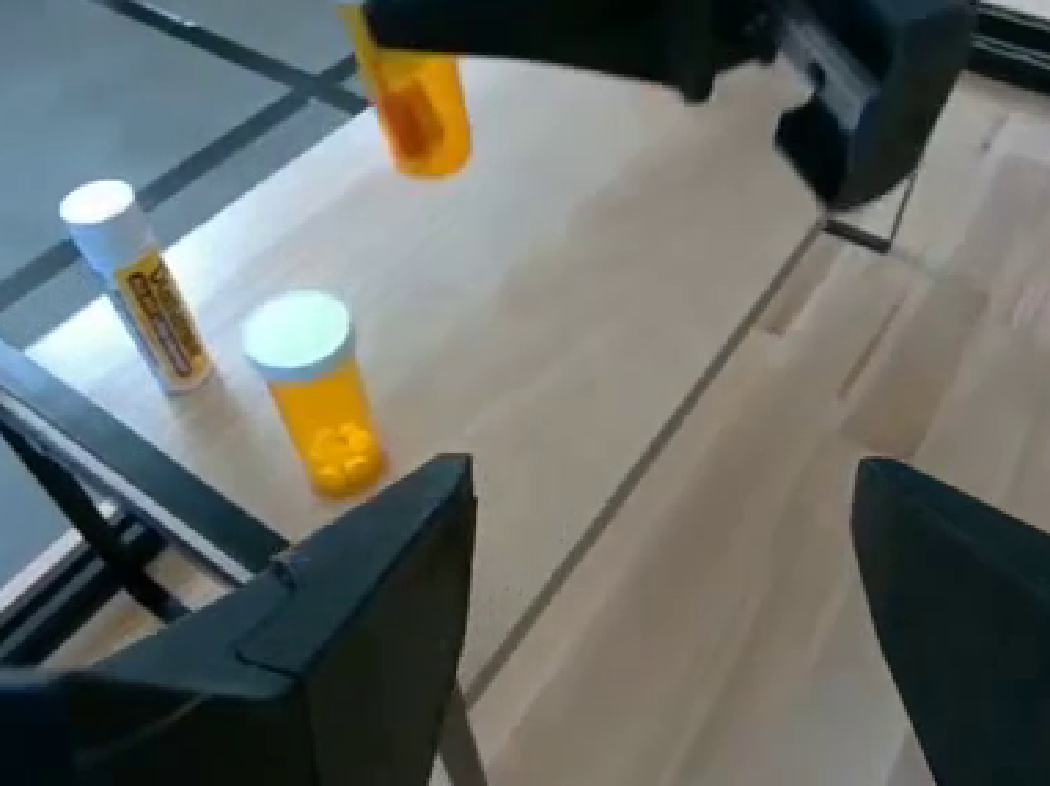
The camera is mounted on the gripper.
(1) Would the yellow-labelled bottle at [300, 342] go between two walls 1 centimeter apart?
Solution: no
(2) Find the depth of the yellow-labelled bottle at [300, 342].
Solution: about 8.6 inches
